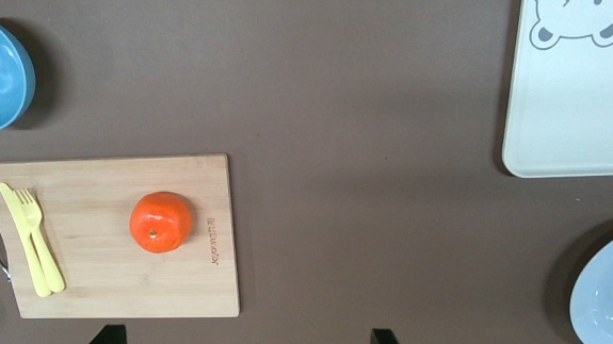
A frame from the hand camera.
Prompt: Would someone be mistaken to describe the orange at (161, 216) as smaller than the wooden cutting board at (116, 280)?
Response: no

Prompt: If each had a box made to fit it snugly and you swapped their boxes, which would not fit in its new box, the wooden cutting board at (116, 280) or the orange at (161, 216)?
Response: the wooden cutting board

